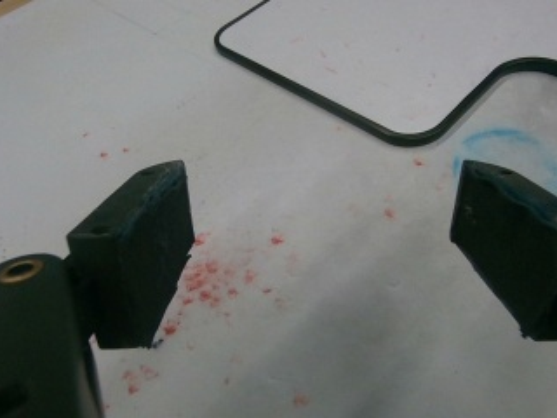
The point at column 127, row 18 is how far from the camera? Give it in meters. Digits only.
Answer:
0.288
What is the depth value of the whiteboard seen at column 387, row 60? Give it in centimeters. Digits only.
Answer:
19.6
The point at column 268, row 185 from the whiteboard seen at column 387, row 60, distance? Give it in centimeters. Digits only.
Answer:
9.6
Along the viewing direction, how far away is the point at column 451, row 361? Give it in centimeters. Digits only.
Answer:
11.3
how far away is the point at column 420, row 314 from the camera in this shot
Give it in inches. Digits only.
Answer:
4.9
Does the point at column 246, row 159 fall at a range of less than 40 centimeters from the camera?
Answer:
Yes.
